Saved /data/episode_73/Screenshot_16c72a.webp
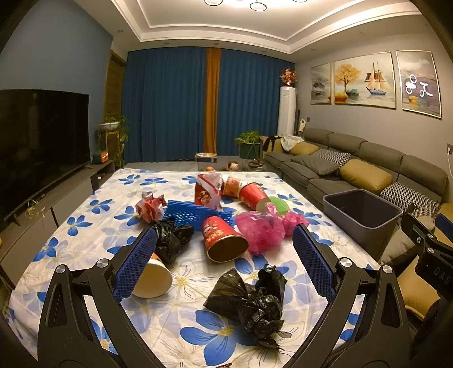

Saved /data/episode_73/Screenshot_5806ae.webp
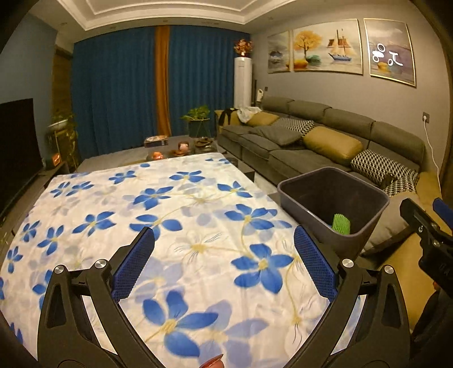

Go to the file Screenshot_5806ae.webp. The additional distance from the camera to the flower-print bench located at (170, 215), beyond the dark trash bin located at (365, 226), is 0.14 m.
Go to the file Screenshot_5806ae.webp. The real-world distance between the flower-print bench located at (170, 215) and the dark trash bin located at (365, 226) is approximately 0.39 m.
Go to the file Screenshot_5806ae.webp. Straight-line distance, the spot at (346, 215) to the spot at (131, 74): 3.52 m.
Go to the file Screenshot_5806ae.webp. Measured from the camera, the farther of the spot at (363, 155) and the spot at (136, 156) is the spot at (136, 156).
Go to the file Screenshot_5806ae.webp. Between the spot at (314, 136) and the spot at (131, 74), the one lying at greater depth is the spot at (131, 74).
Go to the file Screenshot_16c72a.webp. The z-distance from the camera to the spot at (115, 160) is 2.12 m.
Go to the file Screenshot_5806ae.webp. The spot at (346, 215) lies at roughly 0.41 m from the camera.
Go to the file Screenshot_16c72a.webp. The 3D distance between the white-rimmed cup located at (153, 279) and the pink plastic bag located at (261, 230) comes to 0.21 m.
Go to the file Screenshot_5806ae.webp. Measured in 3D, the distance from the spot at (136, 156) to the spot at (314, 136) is 2.61 m.
